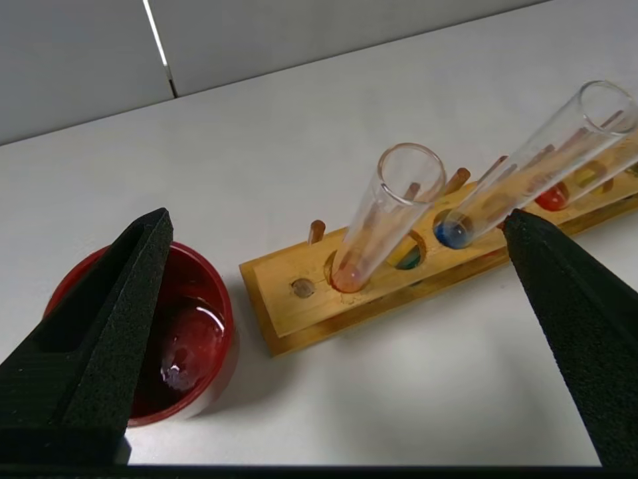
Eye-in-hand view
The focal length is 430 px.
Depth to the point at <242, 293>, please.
0.286 m
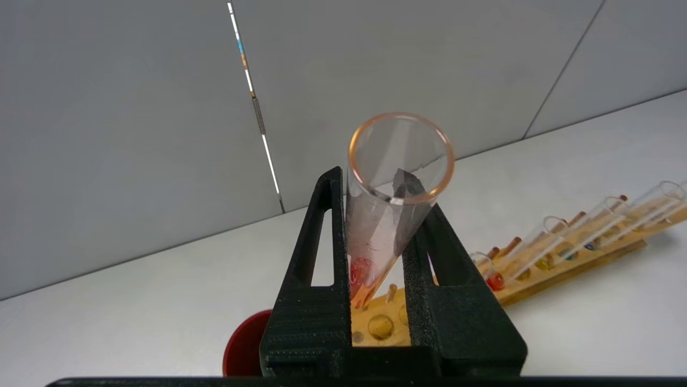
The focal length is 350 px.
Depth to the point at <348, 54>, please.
0.322 m
